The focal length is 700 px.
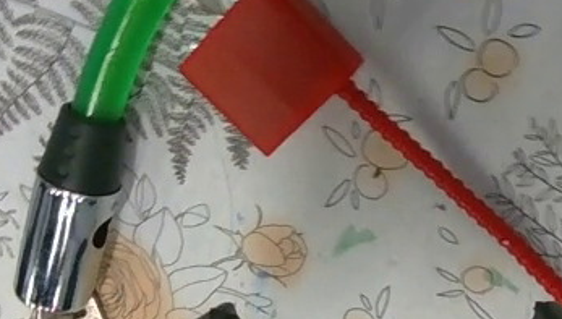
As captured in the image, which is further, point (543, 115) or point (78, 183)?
point (78, 183)

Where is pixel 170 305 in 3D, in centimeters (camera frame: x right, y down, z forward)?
(-3.3, 4.4, 21.6)

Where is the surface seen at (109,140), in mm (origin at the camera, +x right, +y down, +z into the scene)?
(-44, -4, 194)

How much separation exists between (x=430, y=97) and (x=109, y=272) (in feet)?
0.366

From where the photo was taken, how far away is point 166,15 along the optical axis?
7.54 inches

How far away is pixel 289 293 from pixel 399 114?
6.1 cm

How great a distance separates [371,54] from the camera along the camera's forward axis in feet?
0.592

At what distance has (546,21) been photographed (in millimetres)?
164

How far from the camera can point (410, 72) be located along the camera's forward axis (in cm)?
17.8

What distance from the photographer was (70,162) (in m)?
0.193

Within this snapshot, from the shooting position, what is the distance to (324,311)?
0.199 metres

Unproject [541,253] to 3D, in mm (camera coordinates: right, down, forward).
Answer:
(68, 24, 175)

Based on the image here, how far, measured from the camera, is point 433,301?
188mm

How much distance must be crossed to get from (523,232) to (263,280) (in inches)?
2.97

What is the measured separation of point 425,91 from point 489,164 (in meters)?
0.025

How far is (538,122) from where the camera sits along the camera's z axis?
16.9cm

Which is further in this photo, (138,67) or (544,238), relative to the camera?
(138,67)

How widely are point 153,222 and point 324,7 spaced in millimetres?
80

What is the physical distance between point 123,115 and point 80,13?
2.9cm

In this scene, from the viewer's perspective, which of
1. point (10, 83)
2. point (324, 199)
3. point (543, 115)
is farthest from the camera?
point (10, 83)

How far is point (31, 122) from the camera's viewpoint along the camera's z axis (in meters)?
0.218

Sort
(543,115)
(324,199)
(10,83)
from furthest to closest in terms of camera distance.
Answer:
(10,83)
(324,199)
(543,115)
